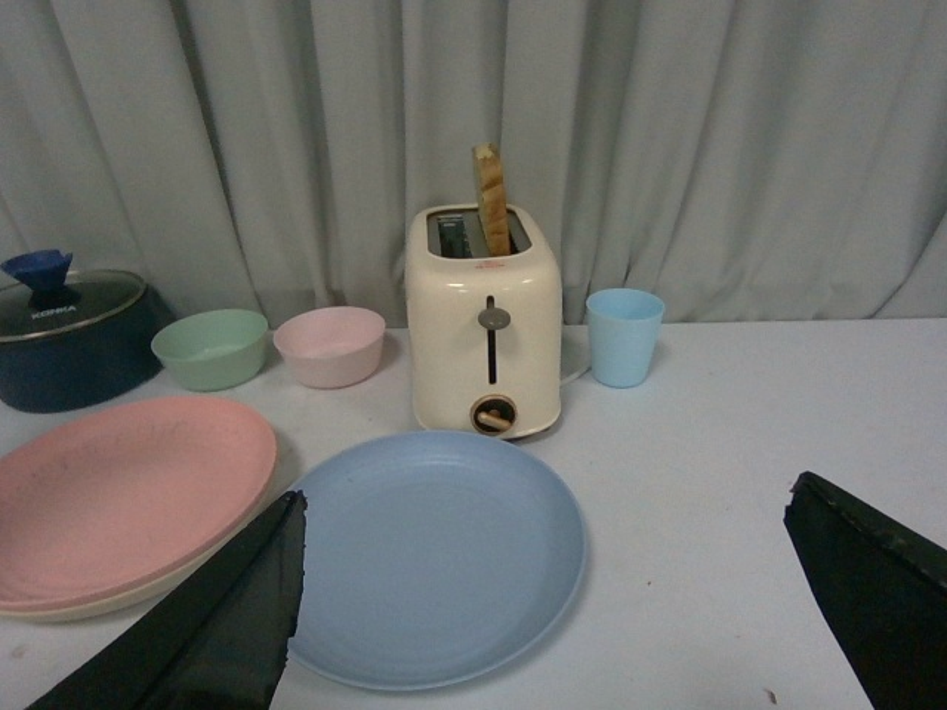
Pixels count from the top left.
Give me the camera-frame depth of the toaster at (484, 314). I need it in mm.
Approximately 450 mm.
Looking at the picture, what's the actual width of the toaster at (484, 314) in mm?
Approximately 126 mm.
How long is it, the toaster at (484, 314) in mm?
Approximately 186 mm.
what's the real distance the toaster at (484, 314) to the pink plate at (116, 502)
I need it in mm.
Approximately 333 mm.
